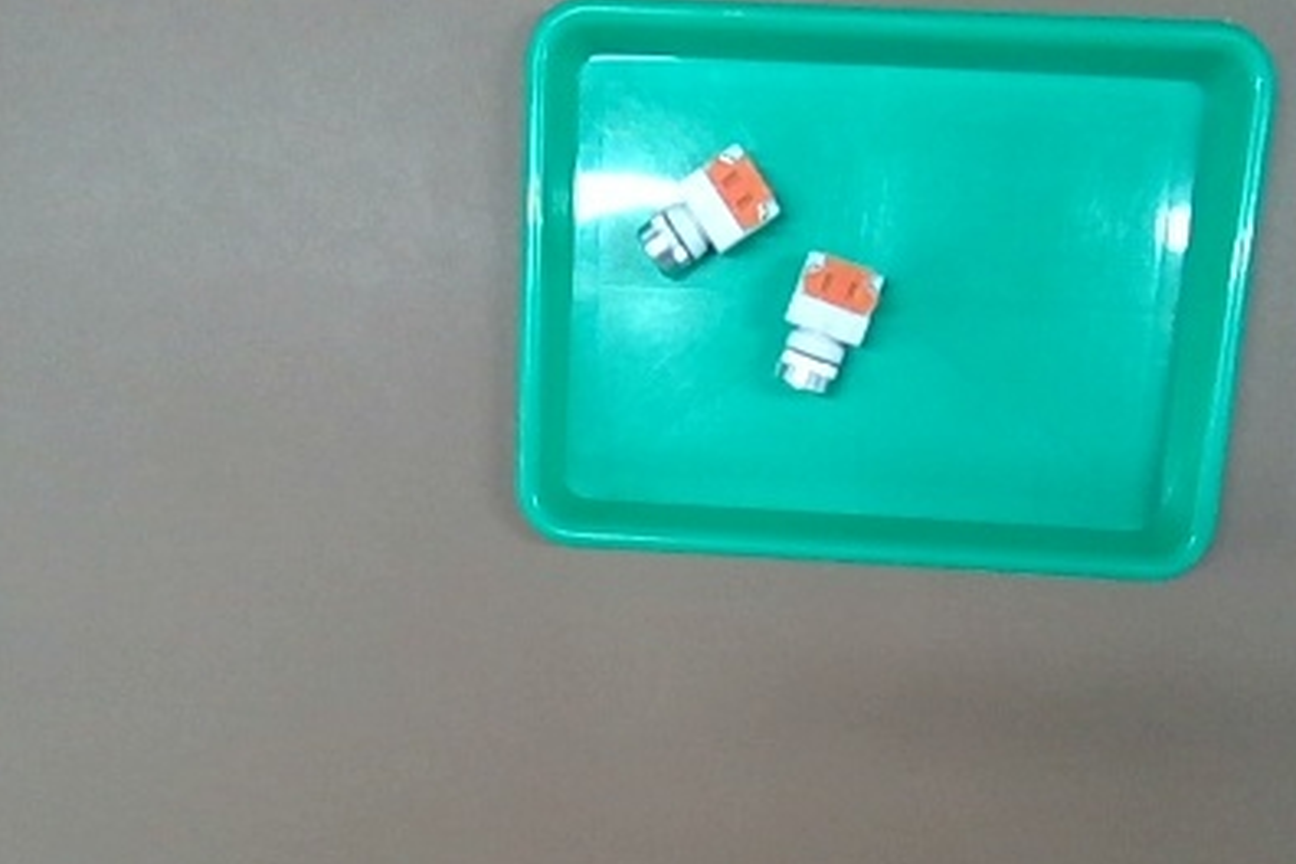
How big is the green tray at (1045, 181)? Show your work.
Physical size ~ 33.7 cm
Edges: (526, 273), (1245, 303)
Apparent size = sqrt((1245 - 526)**2 + (303 - 273)**2) = 720 px
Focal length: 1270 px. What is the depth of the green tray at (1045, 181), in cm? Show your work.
Depth = focal length * physical size / apparent size = 1270 * 33.7 / 720 = 59.4 cm
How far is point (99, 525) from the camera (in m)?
0.664
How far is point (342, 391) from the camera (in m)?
0.642
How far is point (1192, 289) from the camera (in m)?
0.603
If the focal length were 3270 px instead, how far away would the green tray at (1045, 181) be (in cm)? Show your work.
Depth = focal length * physical size / apparent size = 3270 * 33.7 / 720 = 153.1 cm
